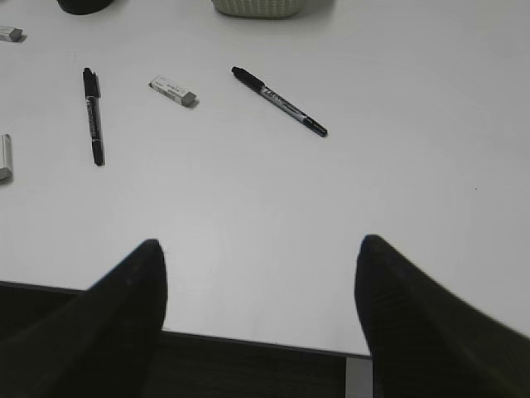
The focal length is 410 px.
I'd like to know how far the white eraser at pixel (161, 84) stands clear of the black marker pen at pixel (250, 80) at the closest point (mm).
~53 millimetres
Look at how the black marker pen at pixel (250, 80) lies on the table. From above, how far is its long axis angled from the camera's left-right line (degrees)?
~43 deg
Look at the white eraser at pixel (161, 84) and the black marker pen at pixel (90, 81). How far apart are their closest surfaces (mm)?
~56 millimetres
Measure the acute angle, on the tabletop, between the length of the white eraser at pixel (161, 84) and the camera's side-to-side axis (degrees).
~37 deg
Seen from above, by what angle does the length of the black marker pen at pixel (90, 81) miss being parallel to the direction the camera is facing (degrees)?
~13 deg
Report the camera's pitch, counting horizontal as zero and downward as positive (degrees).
~61 deg
